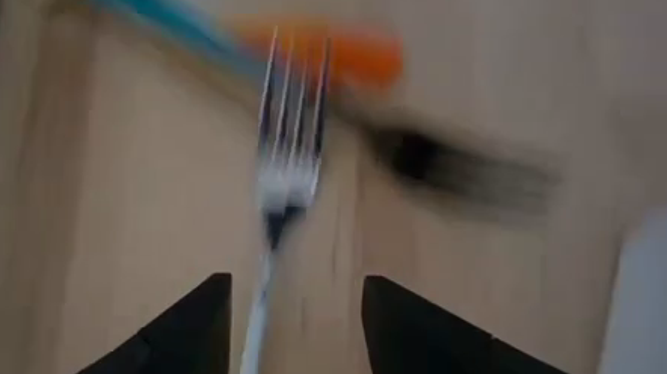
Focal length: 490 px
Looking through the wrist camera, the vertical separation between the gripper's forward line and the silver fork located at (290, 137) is 19 mm up.
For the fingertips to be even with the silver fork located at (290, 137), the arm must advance 93 mm.
